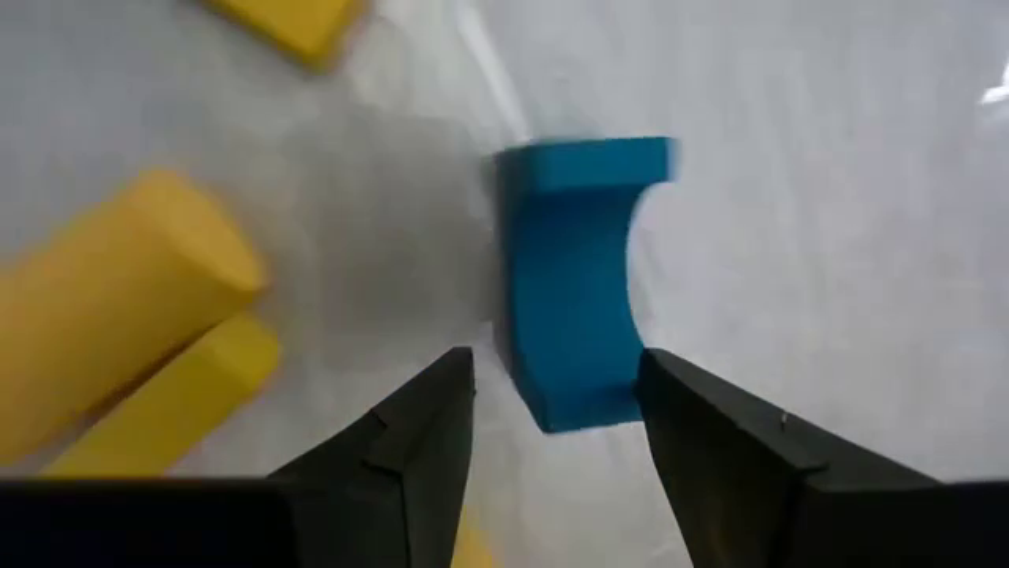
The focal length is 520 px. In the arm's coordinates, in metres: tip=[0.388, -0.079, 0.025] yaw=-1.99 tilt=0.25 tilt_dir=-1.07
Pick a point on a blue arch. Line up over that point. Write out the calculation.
Blue arch: at (576, 278)
Spot straight below the gripper: (544, 360)
Gap right in the picture ≈ 0.008 m
Gap up in the picture ≈ 0.018 m
Picture right, in the arm's axes = (cos(yaw), sin(yaw)) = (cos(-1.99), sin(-1.99)) = (-0.407, -0.913)
Picture up, in the arm's axes = (-sin(yaw), cos(yaw)) = (0.913, -0.407)
Move = gap right * picture right + gap up * picture up = 0.008 * (-0.407, -0.913) + 0.018 * (0.913, -0.407) = (0.013, -0.015) m
New position = tip + move = (0.388, -0.079) + (0.013, -0.015) = (0.401, -0.094) m
Distance to move = sqrt(0.013^2 + (-0.015)^2) = 0.01985 m
Lined up before the move (within 0.02 m)? 0.01985 < 0.02, so yes
